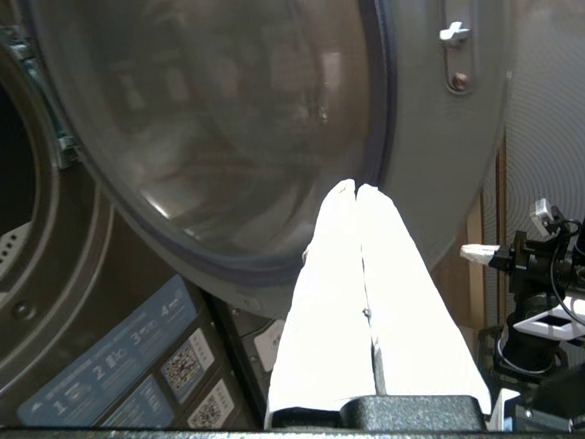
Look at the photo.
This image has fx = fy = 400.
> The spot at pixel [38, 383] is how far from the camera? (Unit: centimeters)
51.0
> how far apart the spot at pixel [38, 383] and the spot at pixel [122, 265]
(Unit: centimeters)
17.9
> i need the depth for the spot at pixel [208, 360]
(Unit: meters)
0.771
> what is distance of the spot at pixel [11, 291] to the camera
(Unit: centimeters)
51.5
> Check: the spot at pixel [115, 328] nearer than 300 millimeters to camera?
Nope.
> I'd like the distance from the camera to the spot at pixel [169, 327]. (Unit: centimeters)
68.5
